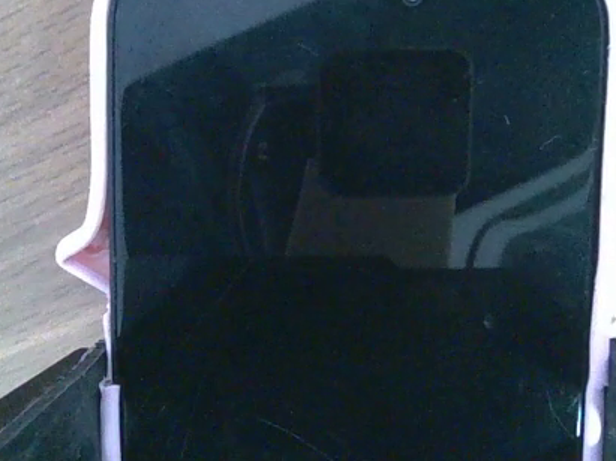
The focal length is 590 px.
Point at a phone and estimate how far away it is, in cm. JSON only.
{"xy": [339, 240], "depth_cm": 8.4}
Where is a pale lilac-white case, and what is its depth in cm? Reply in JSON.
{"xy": [83, 253], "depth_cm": 10.0}
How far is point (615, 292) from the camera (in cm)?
10.8
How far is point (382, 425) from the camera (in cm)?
8.5
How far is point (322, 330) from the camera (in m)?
0.084
